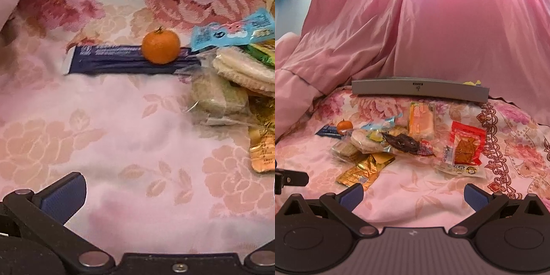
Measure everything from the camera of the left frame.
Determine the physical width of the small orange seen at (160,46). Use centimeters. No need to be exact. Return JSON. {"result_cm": 4}
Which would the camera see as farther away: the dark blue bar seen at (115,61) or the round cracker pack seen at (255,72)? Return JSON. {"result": "dark blue bar"}
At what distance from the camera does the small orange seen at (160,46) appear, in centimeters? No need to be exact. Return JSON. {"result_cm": 26}
